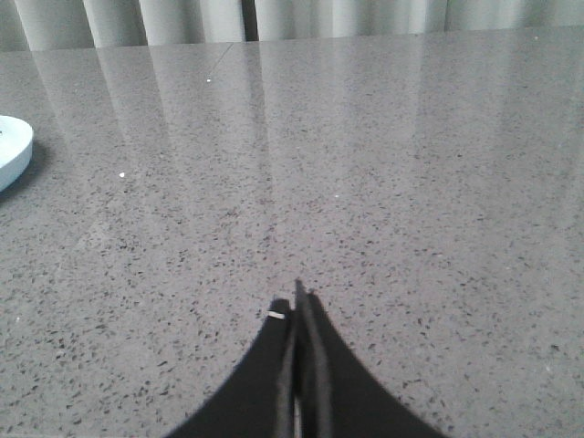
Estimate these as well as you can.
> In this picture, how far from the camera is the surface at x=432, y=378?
17.0 centimetres.
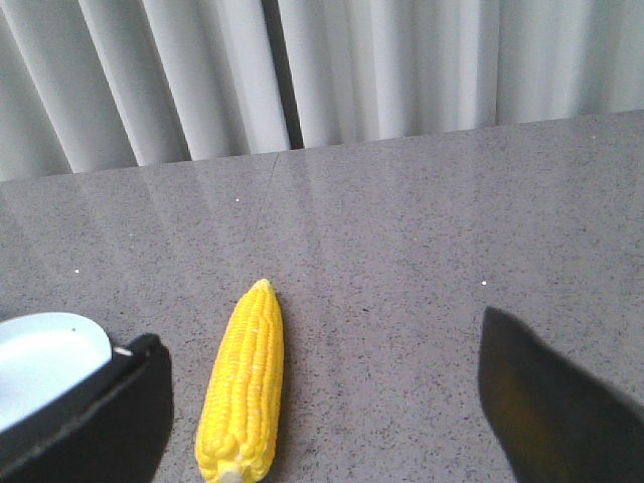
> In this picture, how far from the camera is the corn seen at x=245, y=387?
31.5 centimetres.
